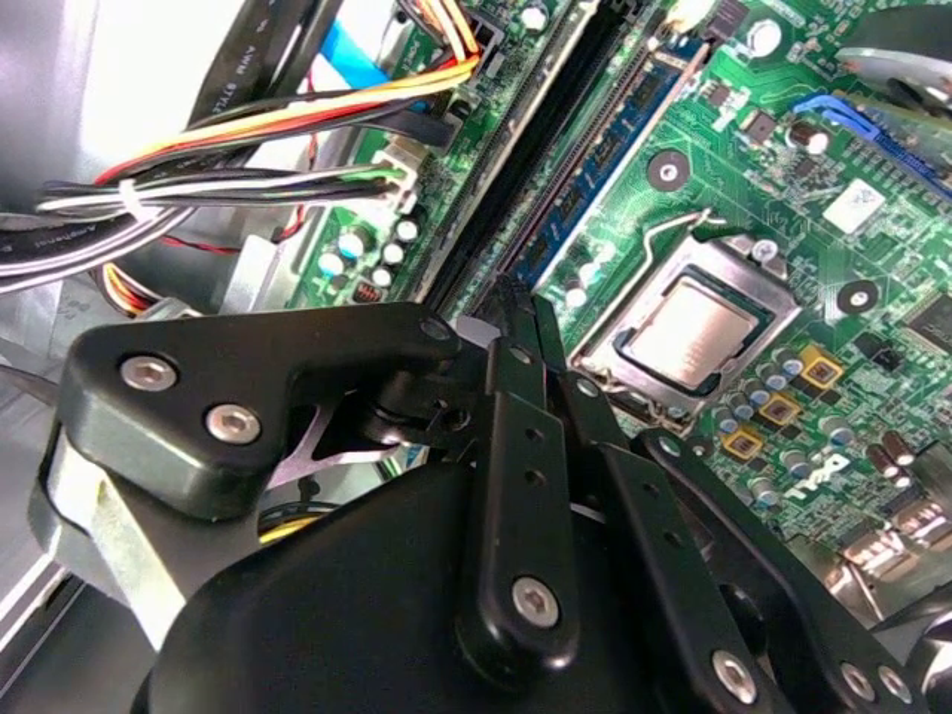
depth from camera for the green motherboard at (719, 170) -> It's roughly 166 millimetres from the lens.
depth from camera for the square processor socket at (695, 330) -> It's roughly 187 millimetres from the lens.
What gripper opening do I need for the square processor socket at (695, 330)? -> My estimate is 32 millimetres.
